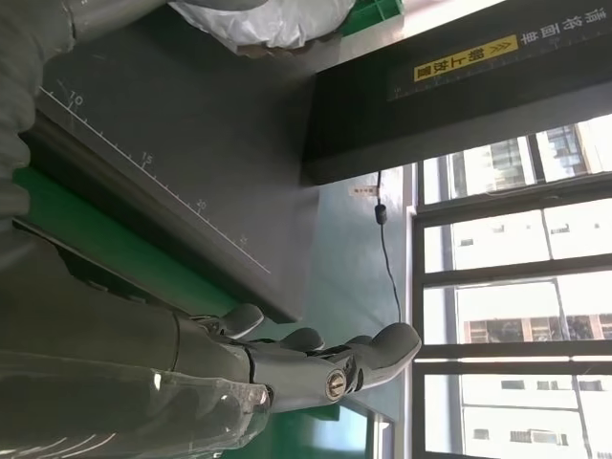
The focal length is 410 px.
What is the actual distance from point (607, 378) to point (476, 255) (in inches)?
40.07

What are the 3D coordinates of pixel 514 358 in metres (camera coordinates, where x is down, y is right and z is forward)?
(0.749, 1.216, 2.362)

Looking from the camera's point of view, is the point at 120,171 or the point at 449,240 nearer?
the point at 120,171

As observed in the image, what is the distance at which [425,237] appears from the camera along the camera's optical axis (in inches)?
119.06

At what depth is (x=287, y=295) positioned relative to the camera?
0.358 m

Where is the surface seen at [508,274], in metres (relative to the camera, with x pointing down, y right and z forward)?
(0.296, 1.314, 2.650)

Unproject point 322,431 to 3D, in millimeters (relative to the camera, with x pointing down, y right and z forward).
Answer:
(248, 21, 499)

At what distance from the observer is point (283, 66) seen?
412mm

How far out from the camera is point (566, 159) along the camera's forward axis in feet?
9.717

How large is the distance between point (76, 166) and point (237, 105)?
0.150m

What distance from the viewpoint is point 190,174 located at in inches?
11.00

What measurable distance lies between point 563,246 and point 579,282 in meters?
0.265

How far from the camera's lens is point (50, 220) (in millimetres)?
229

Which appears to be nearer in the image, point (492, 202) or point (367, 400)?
point (367, 400)

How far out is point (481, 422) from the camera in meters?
2.313

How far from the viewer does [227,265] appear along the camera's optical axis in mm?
302

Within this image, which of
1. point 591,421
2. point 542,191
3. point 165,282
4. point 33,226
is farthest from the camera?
point 542,191

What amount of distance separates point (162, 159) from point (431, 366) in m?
2.581

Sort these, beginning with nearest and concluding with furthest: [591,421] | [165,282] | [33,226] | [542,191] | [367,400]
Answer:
[33,226] → [165,282] → [367,400] → [591,421] → [542,191]

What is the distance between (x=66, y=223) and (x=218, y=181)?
0.341ft

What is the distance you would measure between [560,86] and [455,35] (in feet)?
0.414

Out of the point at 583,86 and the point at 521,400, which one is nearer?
the point at 583,86

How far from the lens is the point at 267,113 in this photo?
0.373 meters
